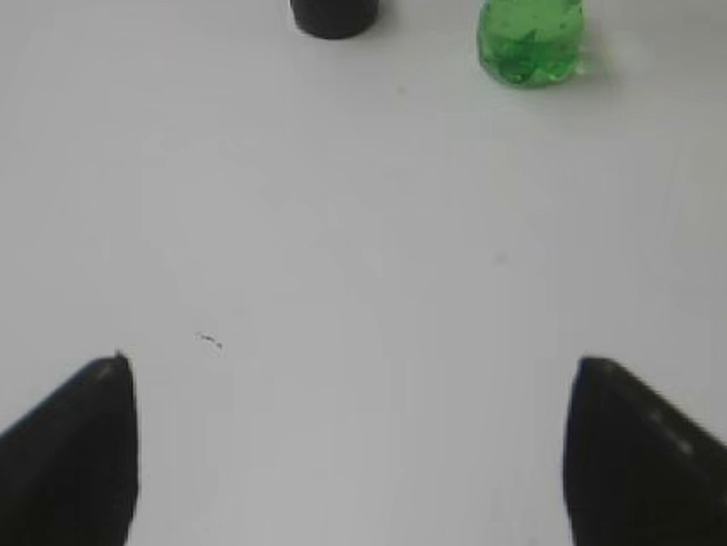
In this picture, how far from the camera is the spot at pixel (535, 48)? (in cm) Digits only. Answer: 46.7
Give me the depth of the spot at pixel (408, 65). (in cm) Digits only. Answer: 49.6
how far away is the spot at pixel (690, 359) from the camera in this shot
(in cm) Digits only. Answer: 37.2
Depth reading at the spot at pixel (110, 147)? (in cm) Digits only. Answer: 45.6
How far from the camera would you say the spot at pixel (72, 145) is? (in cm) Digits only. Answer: 45.8
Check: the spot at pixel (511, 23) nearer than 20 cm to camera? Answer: No
